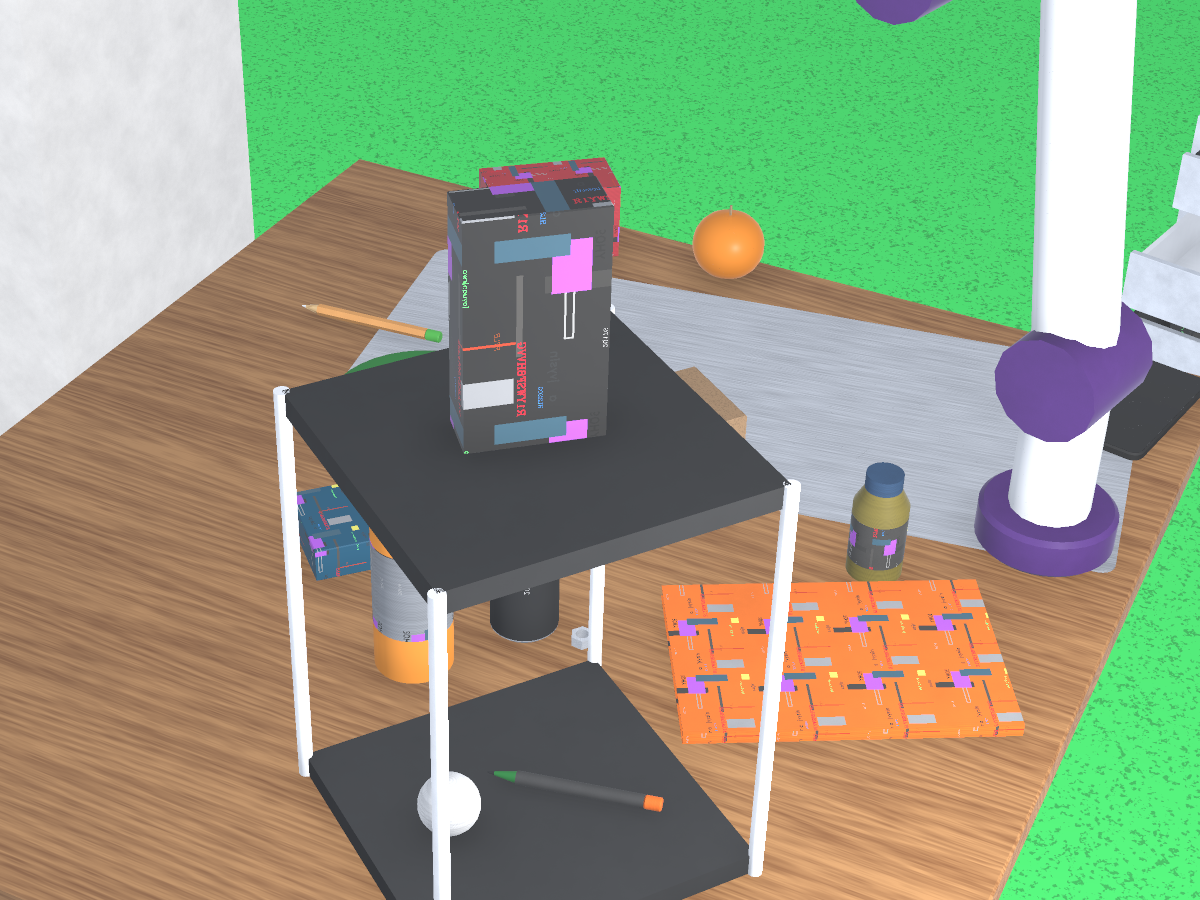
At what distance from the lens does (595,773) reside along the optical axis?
1505mm

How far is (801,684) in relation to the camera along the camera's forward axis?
1.60 metres

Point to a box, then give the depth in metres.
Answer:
(529, 312), 1.244 metres

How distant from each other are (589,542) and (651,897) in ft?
1.02

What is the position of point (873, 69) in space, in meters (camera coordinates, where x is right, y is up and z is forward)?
(0.589, 0.819, 4.645)

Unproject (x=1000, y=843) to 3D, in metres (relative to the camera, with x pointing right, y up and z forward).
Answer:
(0.275, -0.271, 1.483)

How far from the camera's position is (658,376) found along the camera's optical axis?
1.37 metres

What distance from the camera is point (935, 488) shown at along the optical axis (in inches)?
71.84

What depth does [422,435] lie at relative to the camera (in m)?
1.30

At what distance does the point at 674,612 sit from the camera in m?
1.66

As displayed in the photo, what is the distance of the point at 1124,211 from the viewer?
159.9 centimetres

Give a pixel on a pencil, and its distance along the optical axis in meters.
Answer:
(376, 322), 2.004 meters

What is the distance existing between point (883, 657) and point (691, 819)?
0.778ft

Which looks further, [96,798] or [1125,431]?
[1125,431]

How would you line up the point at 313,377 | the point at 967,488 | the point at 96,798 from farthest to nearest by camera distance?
the point at 313,377
the point at 967,488
the point at 96,798

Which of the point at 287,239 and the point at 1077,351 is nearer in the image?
the point at 1077,351

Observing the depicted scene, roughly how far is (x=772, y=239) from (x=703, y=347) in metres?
2.04

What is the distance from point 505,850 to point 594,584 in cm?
21.7

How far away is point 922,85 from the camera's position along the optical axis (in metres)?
4.58
